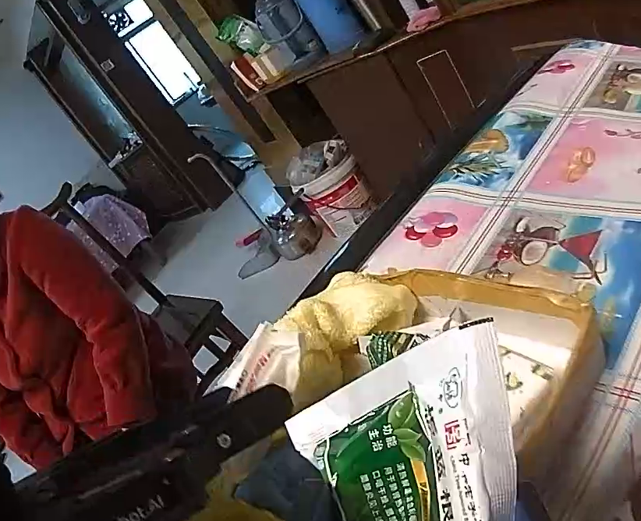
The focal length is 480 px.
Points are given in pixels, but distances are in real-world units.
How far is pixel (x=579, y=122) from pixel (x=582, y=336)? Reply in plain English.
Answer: That's roughly 30 cm.
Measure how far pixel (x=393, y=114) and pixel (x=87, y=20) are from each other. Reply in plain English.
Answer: Roughly 295 cm.
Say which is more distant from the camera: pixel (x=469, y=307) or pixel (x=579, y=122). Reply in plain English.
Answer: The more distant is pixel (x=579, y=122).
